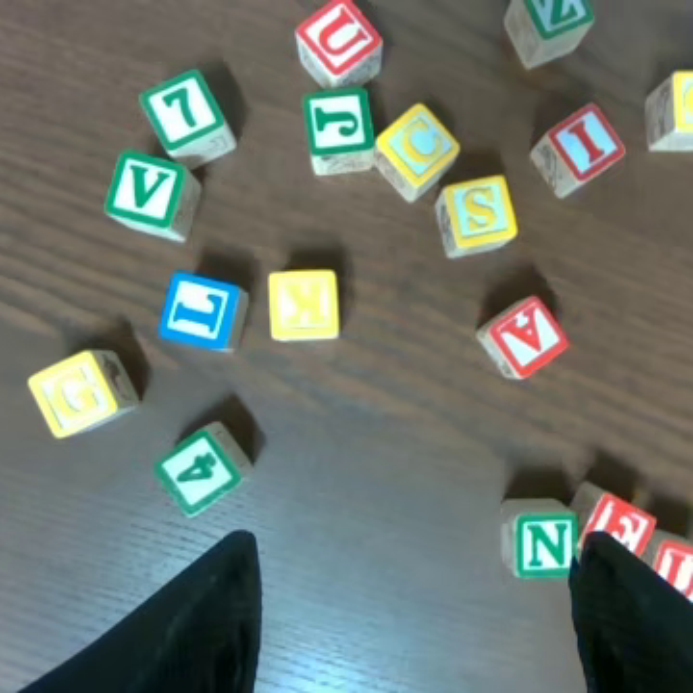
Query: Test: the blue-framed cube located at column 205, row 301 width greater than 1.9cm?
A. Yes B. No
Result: A
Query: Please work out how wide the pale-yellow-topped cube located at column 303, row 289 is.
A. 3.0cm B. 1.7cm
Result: A
